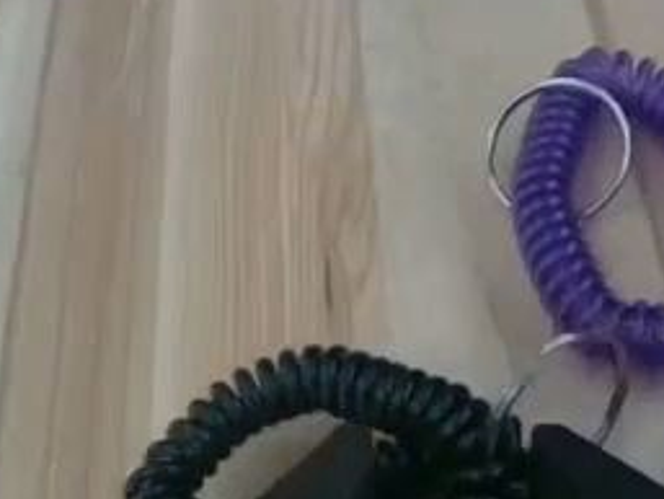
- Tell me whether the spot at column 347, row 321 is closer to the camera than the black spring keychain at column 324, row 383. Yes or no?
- no
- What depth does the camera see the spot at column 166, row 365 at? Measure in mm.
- That's 149 mm.
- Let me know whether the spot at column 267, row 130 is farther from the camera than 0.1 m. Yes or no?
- yes
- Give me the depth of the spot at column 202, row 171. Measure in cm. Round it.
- The camera is 17 cm from the spot at column 202, row 171.
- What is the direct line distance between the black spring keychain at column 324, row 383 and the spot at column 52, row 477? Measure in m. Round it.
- 0.06 m
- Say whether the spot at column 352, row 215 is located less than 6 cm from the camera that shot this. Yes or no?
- no
